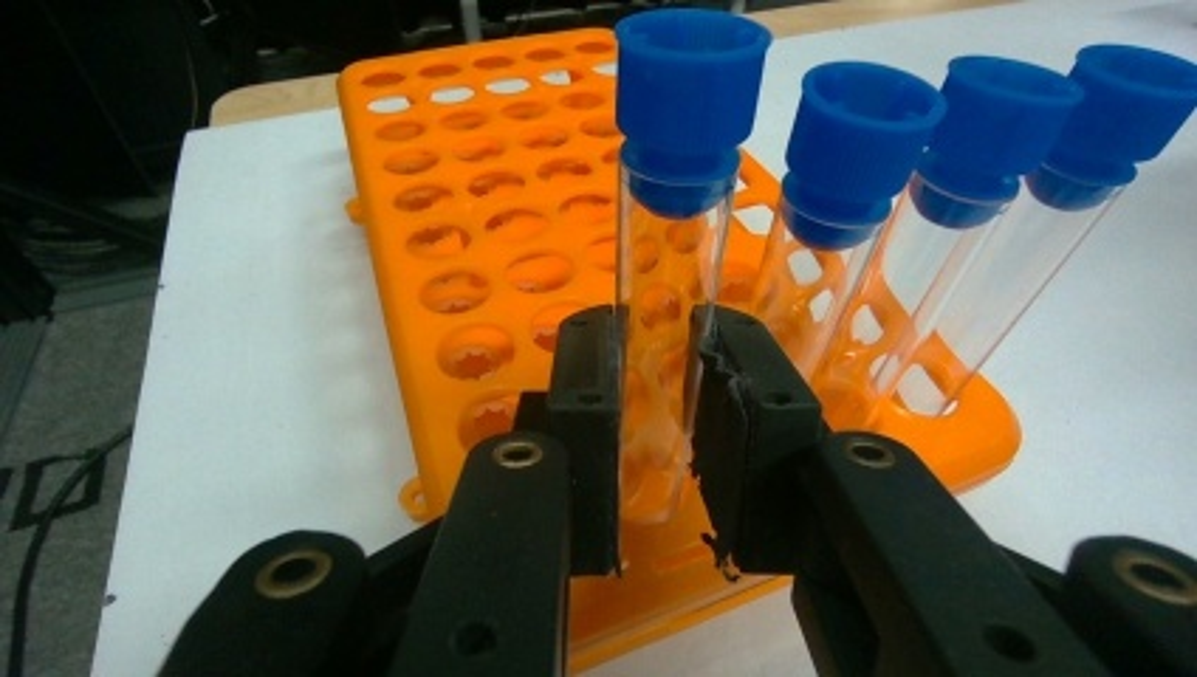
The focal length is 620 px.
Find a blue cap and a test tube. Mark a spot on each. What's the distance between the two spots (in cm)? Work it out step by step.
Blue cap: at (721, 60), depth ≈ 5.5 cm
Test tube: at (870, 108), depth ≈ 7.3 cm
Offset across the image ≈ 2.2 cm
Depth offset = 7.3 - 5.5 = 1.8 cm
Total distance = sqrt(offset across the image^2 + depth offset^2) = sqrt(2.2^2 + 1.8^2) = 2.8 cm
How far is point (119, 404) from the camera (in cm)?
97.5
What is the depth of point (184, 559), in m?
0.160
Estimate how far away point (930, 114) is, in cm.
6.9
